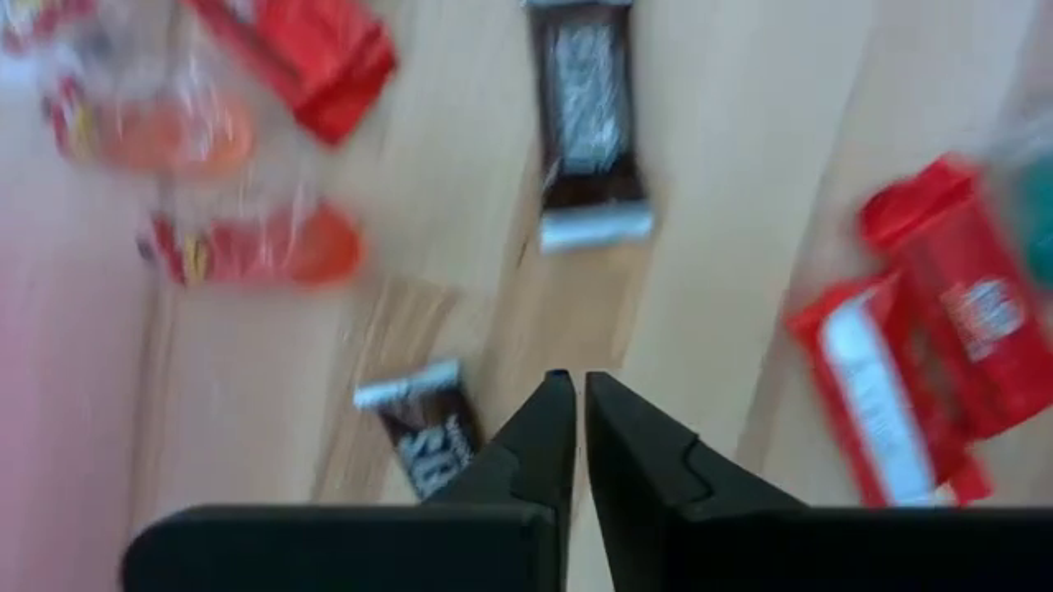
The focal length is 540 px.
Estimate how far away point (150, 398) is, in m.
0.163
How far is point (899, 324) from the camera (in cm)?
15.3
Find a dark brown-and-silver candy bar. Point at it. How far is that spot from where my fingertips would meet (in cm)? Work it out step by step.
Where the fingertips would meet: at (580, 394), depth ≈ 11.0 cm
Dark brown-and-silver candy bar: at (586, 122), depth ≈ 14.7 cm
Ahead = object depth - fingertip depth = 14.7 - 11.0 = 3.7 cm
Right of the fingertips ≈ 0.5 cm
Down from the fingertips ≈ -6.8 cm
Straight-line distance = sqrt(ahead^2 + right^2 + down^2) = sqrt(3.7^2 + 0.5^2 + (-6.8)^2) = 7.8 cm
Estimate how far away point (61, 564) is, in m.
0.172
